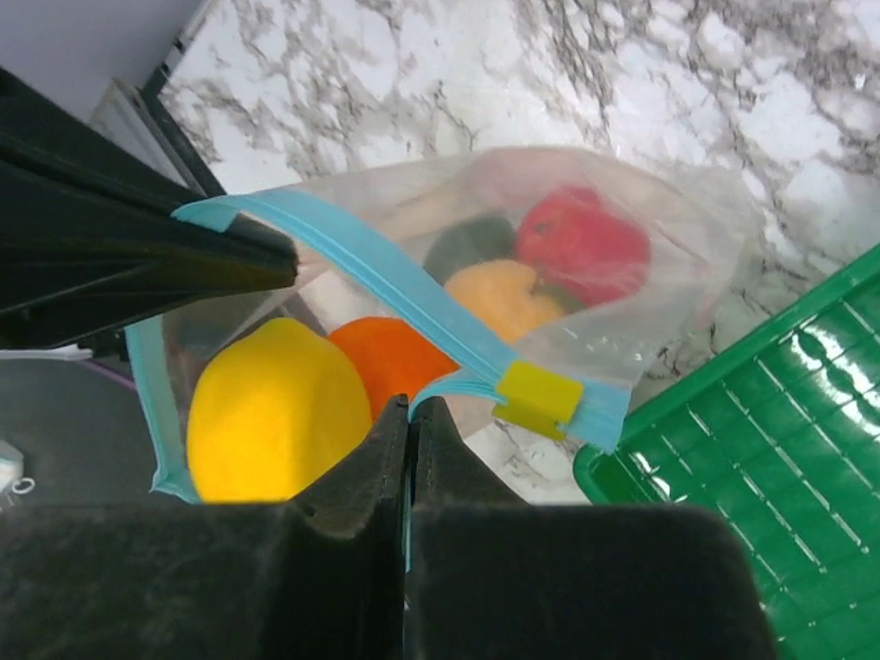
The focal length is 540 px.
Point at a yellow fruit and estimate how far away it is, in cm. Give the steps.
Location: (279, 411)
Endpoints: (190, 468), (350, 361)
Size in the image = sqrt((350 - 190)^2 + (468 - 361)^2) = 192 px
Real size ≈ 6.6 cm
Depth = focal length * real size / size in the image = 540 * 6.6 / 192 = 18.6 cm
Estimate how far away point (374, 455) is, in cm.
9.6
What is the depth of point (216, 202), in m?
0.135
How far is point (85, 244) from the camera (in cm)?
12.1
